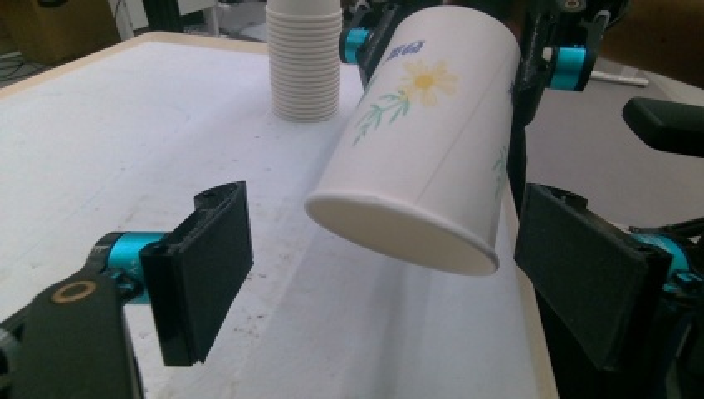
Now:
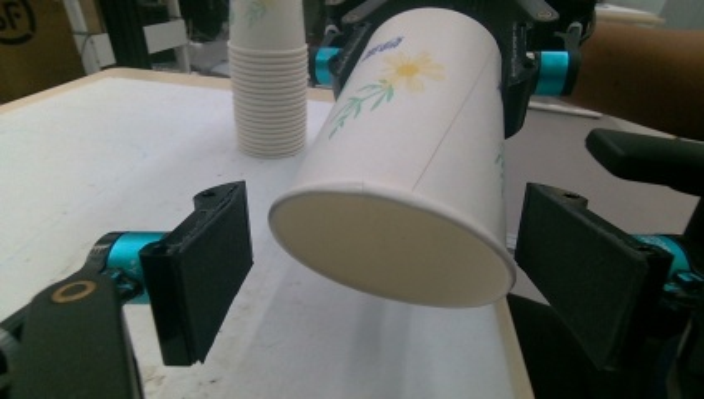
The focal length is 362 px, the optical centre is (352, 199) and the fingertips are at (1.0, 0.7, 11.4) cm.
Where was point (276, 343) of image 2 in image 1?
[314, 288]
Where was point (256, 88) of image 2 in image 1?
[292, 53]
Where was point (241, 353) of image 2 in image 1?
[282, 295]
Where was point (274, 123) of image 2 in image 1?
[309, 88]
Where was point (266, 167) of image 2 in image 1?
[300, 130]
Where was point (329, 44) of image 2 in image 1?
[359, 23]
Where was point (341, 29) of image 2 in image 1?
[371, 5]
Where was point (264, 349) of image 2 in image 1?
[304, 292]
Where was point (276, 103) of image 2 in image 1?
[311, 68]
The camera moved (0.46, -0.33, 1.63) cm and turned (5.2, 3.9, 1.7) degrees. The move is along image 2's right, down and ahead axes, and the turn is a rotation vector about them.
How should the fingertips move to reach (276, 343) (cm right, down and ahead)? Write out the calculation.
Match in image 1: (314, 288)
Lens distortion: small
With the camera's turn undone = (314, 288) rotated by (-5.2, -3.9, -1.7) degrees = (291, 326)
Disparity in y = 326 − 343 = -17 px
Pixels from centre = 326 − 199 = 127 px
Depth = (focal length × move down − pixels from centre × move ahead) / disparity = (362 × (-0.33) − 127 × 1.63) / (-17) = (-119.46 − 207.01) / (-17) = -326.47 / (-17) = 19.2 cm
Right of the camera = (x − centre x) × depth / focal length = (276 − 352) × 19.2 / 362 = -4.0 cm
Down from the camera = (y − centre y) × depth / focal length = (343 − 199) × 19.2 / 362 = 7.6 cm
From the fingertips = (right, down, depth) − fingertips = (-4.0, 7.6, 19.2) − (1.0, 0.7, 11.4) = (-5.0, 6.9, 7.8) cm
Would closing now pinch that exact spot? no
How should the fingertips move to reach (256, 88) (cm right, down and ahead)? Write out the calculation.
Match in image 1: (292, 53)
Lens distortion: small
With the camera's turn undone = (292, 53) rotated by (-5.2, -3.9, -1.7) degrees = (265, 90)
Disparity in x = 265 − 256 = 9 px, too small to triangulate
Estimated depth ≈ 32.0 cm
Right of the camera = (x − centre x) × depth / focal length = (256 − 352) × 32.0 / 362 = -8.5 cm
Down from the camera = (y − centre y) × depth / focal length = (88 − 199) × 32.0 / 362 = -9.8 cm
From the fingertips = (right, down, depth) − fingertips = (-8.5, -9.8, 32.0) − (1.0, 0.7, 11.4) = (-9.5, -10.5, 20.6) cm
Would closing now pinch that exact spot? no
